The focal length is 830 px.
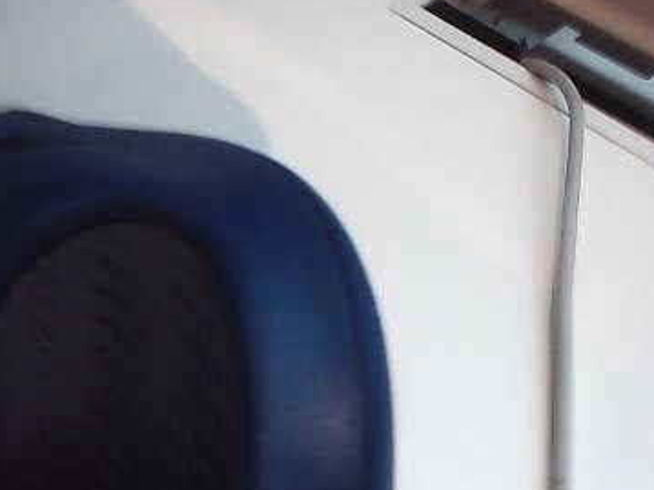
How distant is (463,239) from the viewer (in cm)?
36.0

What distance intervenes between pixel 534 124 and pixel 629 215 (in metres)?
0.07

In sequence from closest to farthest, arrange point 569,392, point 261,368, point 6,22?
point 261,368, point 569,392, point 6,22

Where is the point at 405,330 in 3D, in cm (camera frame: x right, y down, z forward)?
(3.1, 3.4, 32.6)

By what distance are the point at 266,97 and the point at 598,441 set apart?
229 mm

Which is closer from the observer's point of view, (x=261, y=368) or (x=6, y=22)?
(x=261, y=368)

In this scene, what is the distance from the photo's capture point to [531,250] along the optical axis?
358mm

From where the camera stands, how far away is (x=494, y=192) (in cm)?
38.2

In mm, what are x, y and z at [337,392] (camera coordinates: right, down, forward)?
(1, 16, 89)

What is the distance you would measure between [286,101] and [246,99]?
0.064 feet

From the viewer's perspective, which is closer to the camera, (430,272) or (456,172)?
(430,272)

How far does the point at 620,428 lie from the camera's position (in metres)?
0.30

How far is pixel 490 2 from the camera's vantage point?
1.595ft

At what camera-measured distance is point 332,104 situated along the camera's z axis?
41.6 cm

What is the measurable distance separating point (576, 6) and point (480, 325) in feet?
0.82

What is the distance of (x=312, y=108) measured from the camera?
414 mm

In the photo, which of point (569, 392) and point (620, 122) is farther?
point (620, 122)

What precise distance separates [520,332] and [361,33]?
0.21 m

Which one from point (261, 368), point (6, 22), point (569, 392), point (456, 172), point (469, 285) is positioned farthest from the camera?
point (6, 22)

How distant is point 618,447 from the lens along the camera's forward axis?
0.973 ft

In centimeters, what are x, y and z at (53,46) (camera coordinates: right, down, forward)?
(-13.6, -9.9, 43.3)

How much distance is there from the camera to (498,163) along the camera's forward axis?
1.297 ft

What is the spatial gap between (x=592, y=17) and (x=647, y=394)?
0.850 feet
